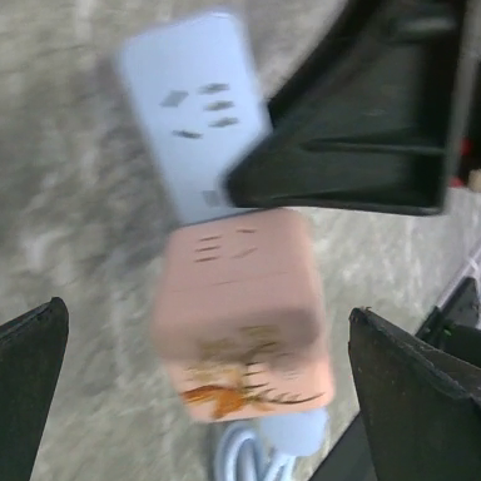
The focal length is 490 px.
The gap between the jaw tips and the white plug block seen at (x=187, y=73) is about 8 cm.
